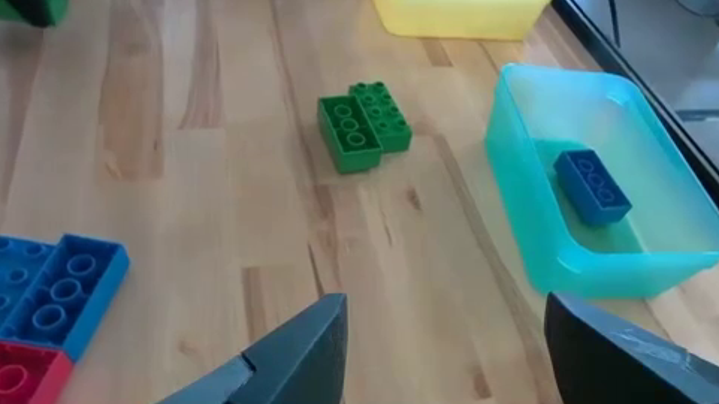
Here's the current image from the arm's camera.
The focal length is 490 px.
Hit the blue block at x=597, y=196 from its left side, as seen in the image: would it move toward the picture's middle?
no
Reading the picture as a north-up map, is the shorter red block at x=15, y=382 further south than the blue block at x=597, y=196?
yes
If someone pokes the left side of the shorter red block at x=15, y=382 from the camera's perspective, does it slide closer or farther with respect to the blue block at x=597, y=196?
closer
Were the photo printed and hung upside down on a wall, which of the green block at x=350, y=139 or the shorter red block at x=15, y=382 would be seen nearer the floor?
the green block
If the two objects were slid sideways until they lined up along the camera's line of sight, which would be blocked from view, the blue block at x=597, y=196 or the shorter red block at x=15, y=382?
the blue block
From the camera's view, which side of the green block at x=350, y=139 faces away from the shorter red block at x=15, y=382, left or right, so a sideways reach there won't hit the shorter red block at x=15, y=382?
right
